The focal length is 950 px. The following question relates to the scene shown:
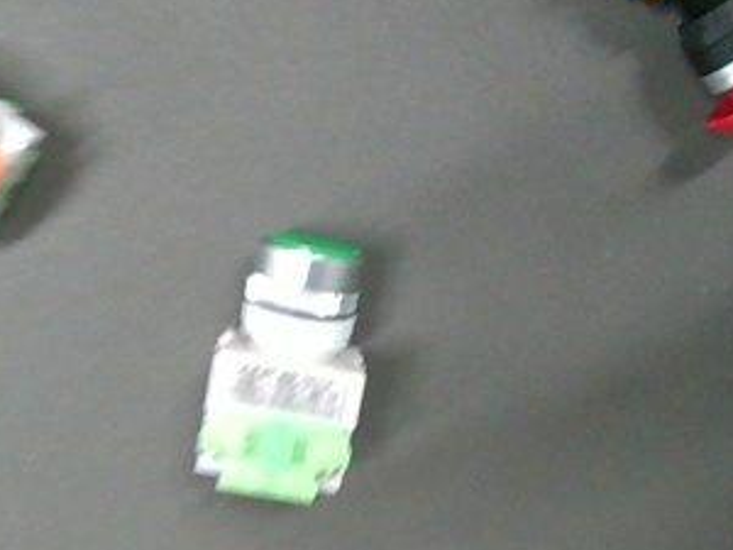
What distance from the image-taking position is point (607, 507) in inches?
10.59

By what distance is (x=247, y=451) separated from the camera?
23.1 centimetres

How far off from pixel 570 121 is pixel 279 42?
0.08m

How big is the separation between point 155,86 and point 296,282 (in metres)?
0.06

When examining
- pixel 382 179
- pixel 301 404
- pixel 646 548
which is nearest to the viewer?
pixel 301 404

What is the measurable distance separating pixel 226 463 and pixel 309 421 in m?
0.02

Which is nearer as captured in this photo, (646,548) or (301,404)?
(301,404)

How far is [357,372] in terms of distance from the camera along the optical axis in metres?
0.23

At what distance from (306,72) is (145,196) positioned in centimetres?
5.2

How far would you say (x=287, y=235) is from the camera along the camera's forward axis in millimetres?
246

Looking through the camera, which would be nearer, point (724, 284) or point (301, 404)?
point (301, 404)

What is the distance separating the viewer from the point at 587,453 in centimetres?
26.6

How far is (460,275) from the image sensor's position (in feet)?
0.84

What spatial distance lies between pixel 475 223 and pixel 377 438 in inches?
2.56

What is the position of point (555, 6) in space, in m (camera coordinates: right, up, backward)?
(0.048, 0.068, -0.246)

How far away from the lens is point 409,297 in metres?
0.26

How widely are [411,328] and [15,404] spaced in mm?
108

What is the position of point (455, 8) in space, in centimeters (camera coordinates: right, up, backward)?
(2.3, 6.7, -24.5)

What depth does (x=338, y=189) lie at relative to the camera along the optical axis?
25.0 cm

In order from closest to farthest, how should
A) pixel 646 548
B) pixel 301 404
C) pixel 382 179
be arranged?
pixel 301 404
pixel 382 179
pixel 646 548

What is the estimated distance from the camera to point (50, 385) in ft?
0.83

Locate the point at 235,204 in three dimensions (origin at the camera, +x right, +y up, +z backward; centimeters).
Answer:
(-3.4, 1.8, -24.9)
